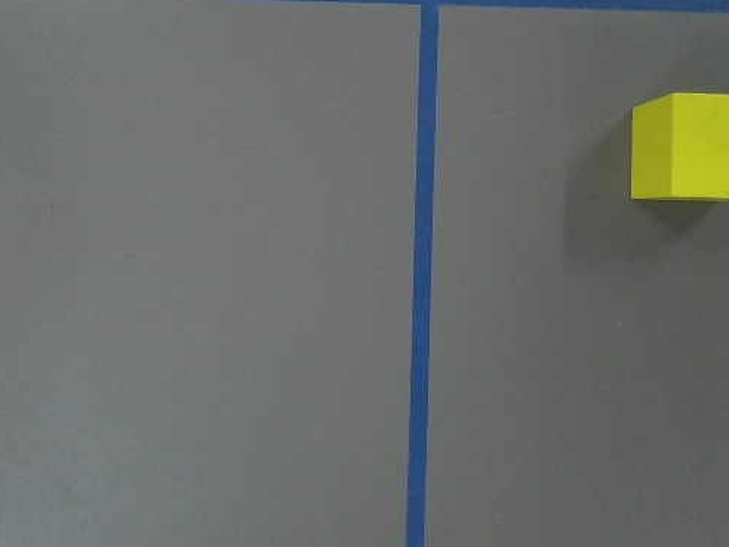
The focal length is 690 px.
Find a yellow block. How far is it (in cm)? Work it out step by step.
Position in the image: (703, 146)
Opposite edges: (702, 94), (702, 200)
Apparent span = 200 - 94 = 106 px
Real span ~ 5.1 cm
Distance from the camera = focal length * real span / apparent span = 690 * 5.1 / 106 = 33.2 cm
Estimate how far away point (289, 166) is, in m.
0.380
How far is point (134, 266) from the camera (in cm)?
37.9
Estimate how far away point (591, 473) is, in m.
0.378
